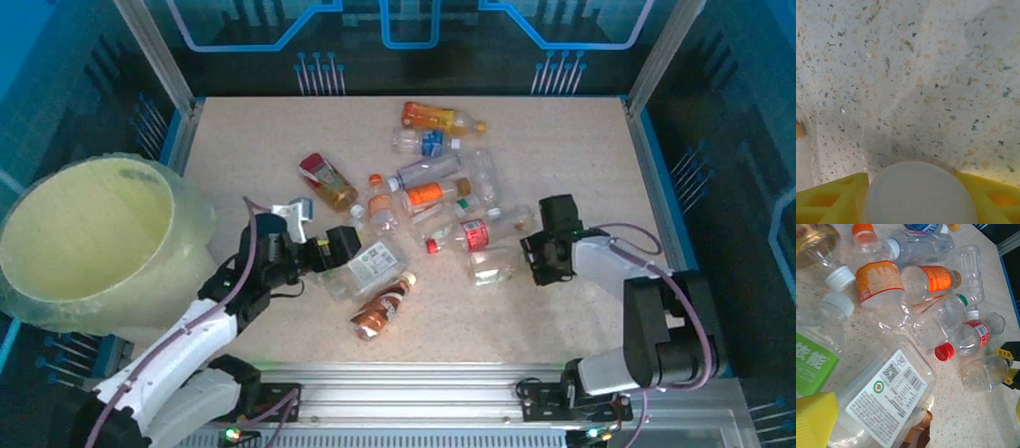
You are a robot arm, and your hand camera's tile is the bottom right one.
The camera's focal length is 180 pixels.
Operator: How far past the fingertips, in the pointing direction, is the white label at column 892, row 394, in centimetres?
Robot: 7.4
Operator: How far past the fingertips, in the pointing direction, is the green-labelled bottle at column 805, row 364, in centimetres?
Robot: 4.5
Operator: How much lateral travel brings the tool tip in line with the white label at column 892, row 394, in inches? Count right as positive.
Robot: -1.4
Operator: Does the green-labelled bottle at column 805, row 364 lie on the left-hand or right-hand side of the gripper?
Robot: left
